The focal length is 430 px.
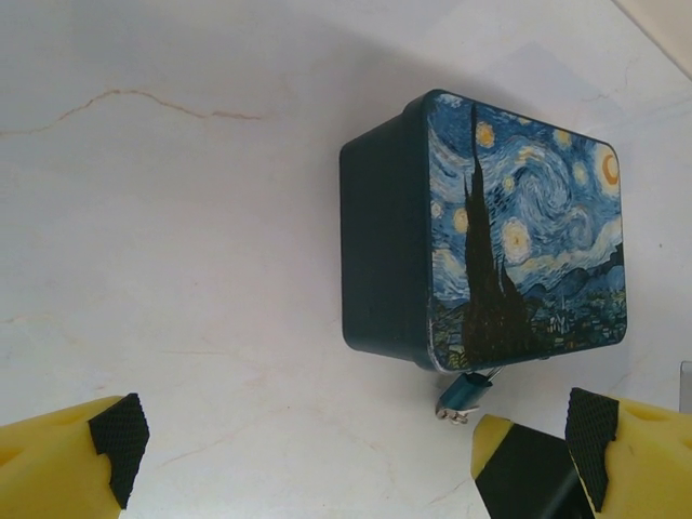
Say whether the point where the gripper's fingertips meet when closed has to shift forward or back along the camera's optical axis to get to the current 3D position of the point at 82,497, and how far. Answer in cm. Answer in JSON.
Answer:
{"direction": "back", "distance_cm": 1.9}

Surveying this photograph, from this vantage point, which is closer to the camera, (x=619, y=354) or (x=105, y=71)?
(x=105, y=71)

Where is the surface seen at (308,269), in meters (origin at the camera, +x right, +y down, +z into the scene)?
(-0.021, 0.006, 0.234)

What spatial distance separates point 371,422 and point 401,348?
0.255 feet

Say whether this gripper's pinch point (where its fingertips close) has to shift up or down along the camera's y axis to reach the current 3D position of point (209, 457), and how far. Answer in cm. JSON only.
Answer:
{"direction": "down", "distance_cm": 5.9}

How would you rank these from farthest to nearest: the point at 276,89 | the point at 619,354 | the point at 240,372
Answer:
the point at 619,354
the point at 276,89
the point at 240,372

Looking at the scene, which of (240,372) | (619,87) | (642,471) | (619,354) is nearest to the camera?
(642,471)

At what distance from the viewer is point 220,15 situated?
0.710 feet

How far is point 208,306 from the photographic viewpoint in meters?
0.20

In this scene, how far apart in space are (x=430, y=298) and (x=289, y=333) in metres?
0.08

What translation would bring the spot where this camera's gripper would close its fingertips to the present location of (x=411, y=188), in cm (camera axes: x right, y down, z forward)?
(2.8, -6.7, 10.0)

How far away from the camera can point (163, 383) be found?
19.0cm

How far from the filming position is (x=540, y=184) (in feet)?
0.75

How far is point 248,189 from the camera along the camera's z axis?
21.9 cm

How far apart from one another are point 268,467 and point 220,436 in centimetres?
3.2

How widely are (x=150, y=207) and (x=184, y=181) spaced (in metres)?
0.02

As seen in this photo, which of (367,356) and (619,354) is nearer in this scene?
(367,356)

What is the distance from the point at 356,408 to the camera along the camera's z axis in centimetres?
24.4

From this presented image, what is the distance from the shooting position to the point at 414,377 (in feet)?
0.88

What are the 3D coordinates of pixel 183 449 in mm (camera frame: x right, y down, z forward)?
(-75, 87, 193)

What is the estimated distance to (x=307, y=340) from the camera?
0.23 meters

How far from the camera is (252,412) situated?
0.693 feet

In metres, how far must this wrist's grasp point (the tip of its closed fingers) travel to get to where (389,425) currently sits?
0.18

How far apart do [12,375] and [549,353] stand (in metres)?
0.24

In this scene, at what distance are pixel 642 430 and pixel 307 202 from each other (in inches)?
7.48

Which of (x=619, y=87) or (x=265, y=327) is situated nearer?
(x=265, y=327)

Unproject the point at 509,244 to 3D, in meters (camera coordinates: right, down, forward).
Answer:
(0.081, -0.007, 0.211)
